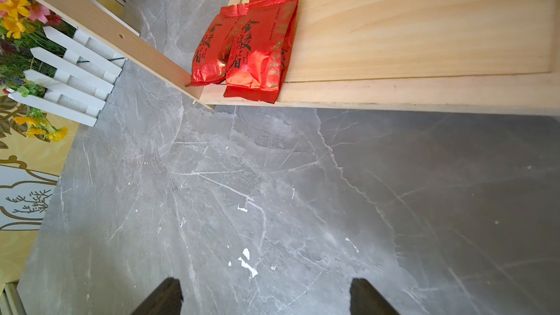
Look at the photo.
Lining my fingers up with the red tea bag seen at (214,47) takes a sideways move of 2 in left.
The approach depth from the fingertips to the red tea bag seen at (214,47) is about 8 in.
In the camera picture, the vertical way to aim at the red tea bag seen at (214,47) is up.
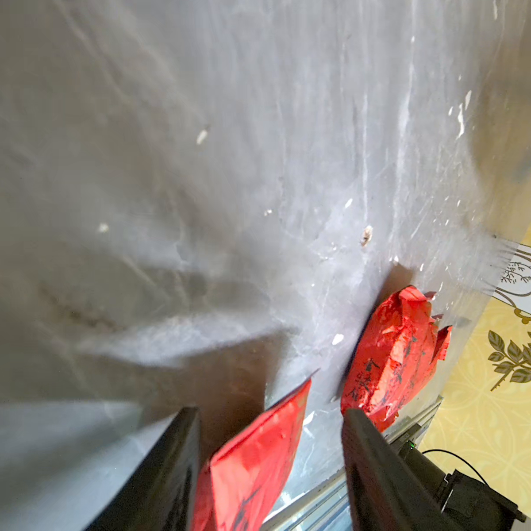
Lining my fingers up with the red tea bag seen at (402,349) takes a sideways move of 3 in right.
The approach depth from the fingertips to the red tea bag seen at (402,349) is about 3 in.
